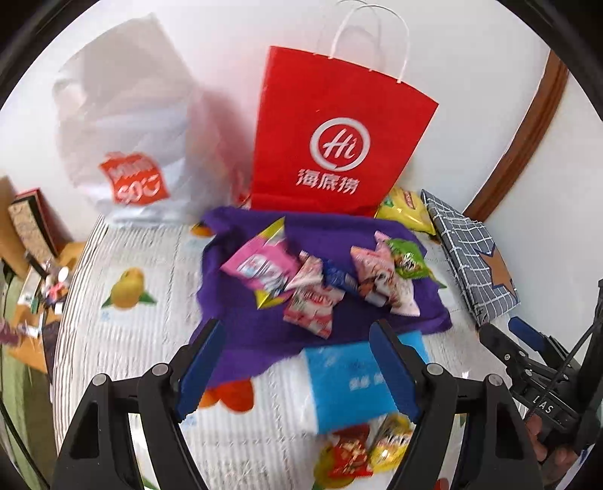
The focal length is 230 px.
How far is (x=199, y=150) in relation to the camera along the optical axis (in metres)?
0.247

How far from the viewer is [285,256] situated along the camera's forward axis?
0.858ft

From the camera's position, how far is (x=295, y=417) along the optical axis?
0.218 meters

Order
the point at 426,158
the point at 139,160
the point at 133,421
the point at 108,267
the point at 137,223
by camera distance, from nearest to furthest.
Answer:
the point at 133,421 < the point at 139,160 < the point at 108,267 < the point at 137,223 < the point at 426,158

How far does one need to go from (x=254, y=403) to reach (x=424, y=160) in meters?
0.576

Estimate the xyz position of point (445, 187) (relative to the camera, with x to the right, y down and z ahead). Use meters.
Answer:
(0.411, -0.208, 0.526)

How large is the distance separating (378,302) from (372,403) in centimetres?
14.6

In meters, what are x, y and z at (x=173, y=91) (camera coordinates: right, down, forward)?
(-0.130, -0.180, 0.169)

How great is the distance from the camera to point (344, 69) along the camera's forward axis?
0.644 feet

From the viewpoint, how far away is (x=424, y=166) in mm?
467

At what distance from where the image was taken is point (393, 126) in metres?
0.260

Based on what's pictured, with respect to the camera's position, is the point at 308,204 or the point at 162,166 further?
the point at 308,204

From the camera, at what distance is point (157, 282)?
0.273 metres

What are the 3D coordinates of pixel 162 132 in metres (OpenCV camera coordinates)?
(-0.146, -0.140, 0.190)

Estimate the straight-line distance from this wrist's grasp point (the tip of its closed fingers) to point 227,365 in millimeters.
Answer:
134

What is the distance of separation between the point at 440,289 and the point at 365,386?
28.5 centimetres

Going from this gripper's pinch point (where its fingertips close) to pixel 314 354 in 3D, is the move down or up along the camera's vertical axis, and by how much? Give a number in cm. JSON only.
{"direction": "down", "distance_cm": 5.4}

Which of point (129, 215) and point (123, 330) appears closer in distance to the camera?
point (123, 330)

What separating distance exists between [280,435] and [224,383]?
0.281 ft

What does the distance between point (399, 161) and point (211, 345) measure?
0.347 metres

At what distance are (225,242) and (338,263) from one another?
0.550ft

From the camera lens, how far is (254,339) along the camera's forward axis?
0.239 m

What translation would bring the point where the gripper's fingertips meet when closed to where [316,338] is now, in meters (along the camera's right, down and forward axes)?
(0.023, 0.057, 0.137)

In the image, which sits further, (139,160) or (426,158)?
(426,158)

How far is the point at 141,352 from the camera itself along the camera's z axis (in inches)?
8.45

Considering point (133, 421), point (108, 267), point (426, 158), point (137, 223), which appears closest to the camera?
point (133, 421)

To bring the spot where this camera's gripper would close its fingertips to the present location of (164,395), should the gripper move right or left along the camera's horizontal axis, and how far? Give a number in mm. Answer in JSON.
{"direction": "left", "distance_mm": 44}
